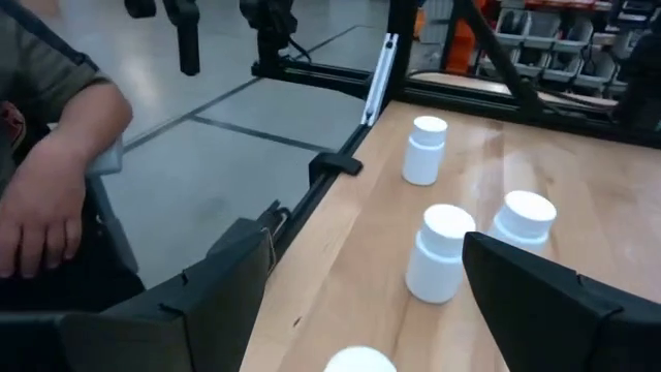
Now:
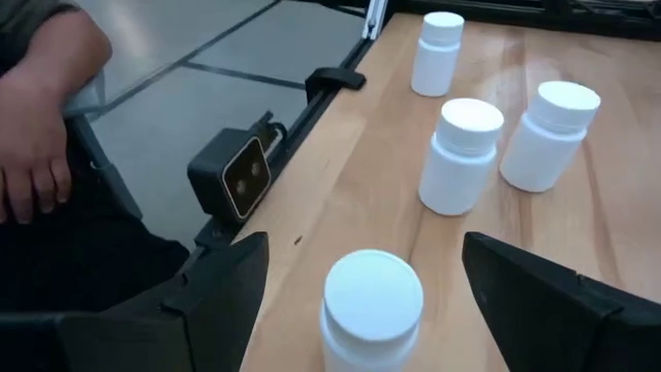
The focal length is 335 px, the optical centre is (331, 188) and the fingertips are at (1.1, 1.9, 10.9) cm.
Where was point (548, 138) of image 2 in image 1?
[515, 240]
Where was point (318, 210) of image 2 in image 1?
[316, 292]
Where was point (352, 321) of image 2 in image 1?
out of view
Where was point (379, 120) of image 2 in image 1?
[373, 206]
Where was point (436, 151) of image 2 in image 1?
[420, 249]
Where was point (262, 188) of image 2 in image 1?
[268, 269]
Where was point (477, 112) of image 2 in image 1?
[453, 218]
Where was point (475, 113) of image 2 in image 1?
[452, 219]
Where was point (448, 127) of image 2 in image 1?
[429, 231]
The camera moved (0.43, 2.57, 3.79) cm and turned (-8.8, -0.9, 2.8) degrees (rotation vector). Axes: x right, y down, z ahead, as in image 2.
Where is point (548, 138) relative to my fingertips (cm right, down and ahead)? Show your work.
Match in image 1: (515, 240)
Lens distortion: small
With the camera's turn undone = (515, 240) rotated by (8.8, 0.9, -2.8) degrees = (521, 179)
Parallax in y = 179 − 138 = 41 px
Pixels from centre = 179 − 188 = -9 px
Depth = (focal length × move down − pixels from centre × move ahead) / parallax = (335 × 2.57 − (-9) × 3.79) / 41 = (860.95 − (-34.11)) / 41 = 895.06 / 41 = 21.8 cm
Right of the camera ≈ 14.3 cm
Down from the camera ≈ -3.2 cm
Offset = (right, down, depth) − fingertips = (14.3, -3.2, 21.8) − (1.1, 1.9, 10.9) = (13.2, -5.1, 10.9) cm
Is that point where the fingertips would close? no
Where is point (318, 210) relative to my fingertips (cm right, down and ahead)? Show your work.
Match in image 1: (316, 292)
Lens distortion: small
With the camera's turn undone = (316, 292) rotated by (8.8, 0.9, -2.8) degrees = (325, 238)
Parallax in y = 238 − 210 = 28 px
Pixels from centre = 238 − 188 = 50 px
Depth = (focal length × move down − pixels from centre × move ahead) / parallax = (335 × 2.57 − 50 × 3.79) / 28 = (860.95 − 189.5) / 28 = 671.45 / 28 = 24.0 cm
Right of the camera = (x − centre x) × depth / focal length = (318 − 331) × 24.0 / 335 = -0.9 cm
Down from the camera = (y − centre y) × depth / focal length = (210 − 188) × 24.0 / 335 = 1.6 cm
Offset = (right, down, depth) − fingertips = (-0.9, 1.6, 24.0) − (1.1, 1.9, 10.9) = (-2.0, -0.3, 13.1) cm
Is that point where the fingertips would close? no
